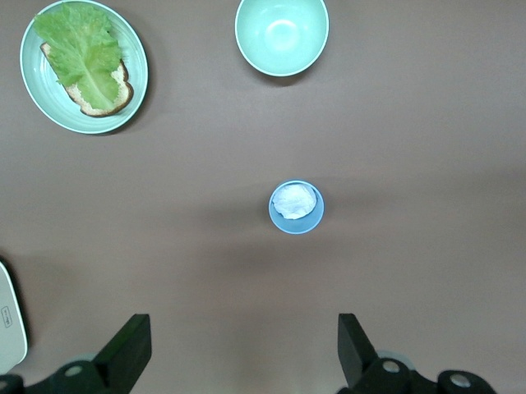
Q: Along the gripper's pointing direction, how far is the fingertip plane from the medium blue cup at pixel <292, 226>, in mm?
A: about 383 mm
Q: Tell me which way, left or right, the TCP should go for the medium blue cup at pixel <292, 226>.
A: right
